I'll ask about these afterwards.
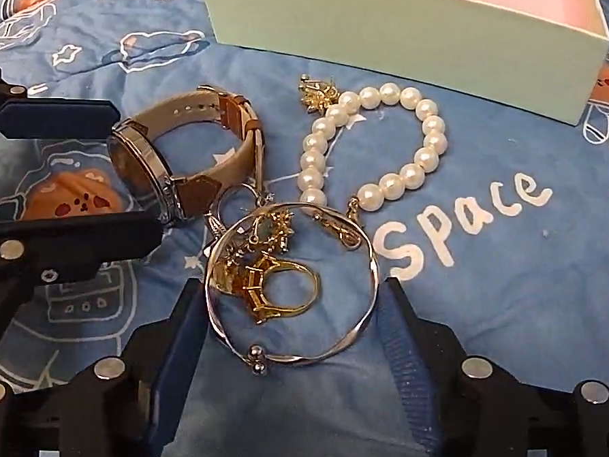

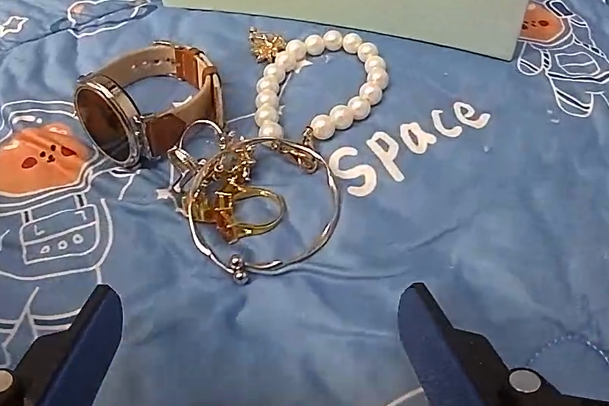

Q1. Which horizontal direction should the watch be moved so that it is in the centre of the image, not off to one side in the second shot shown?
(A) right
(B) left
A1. (A) right

